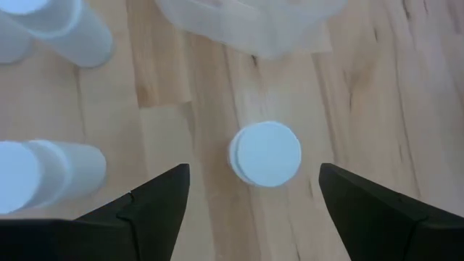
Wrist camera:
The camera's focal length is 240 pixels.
The bottle at (61, 22) lies to the gripper's left.
From the fingertips, the distance to the cap at (264, 152) comes to 0.8 in.
The fingertips would come level with the bottle at (61, 22) after a forward move of 2.2 in.
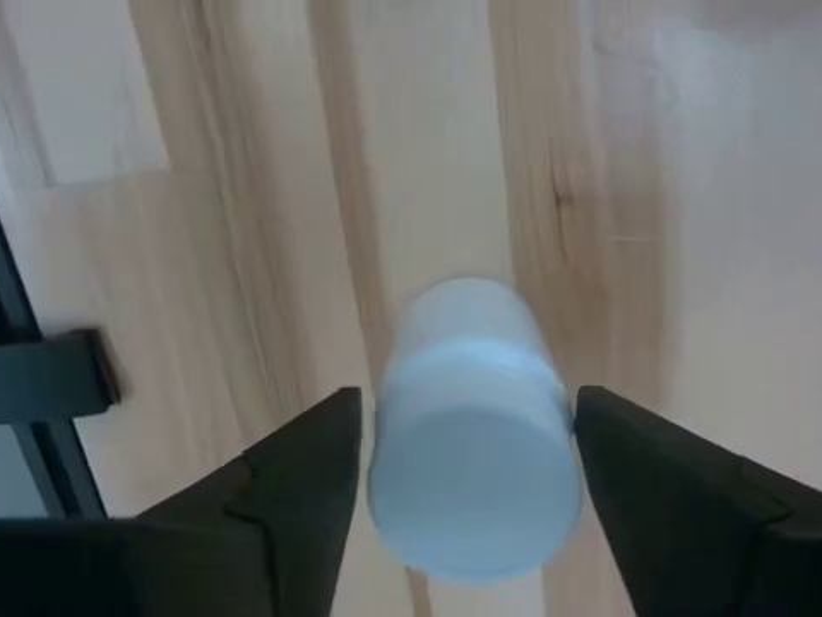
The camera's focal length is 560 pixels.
From the fingertips, the distance to the white pill bottle at (475, 472) comes to 0.9 in.
